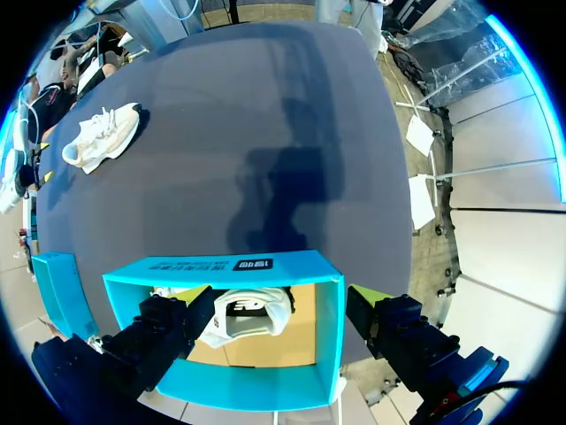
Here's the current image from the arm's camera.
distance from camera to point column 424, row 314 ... 47 inches
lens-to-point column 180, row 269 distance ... 10 inches
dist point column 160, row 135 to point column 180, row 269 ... 12 inches
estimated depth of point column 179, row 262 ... 11 inches
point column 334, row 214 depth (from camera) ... 13 inches
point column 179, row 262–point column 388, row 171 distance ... 18 inches
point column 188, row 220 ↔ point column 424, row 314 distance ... 78 inches
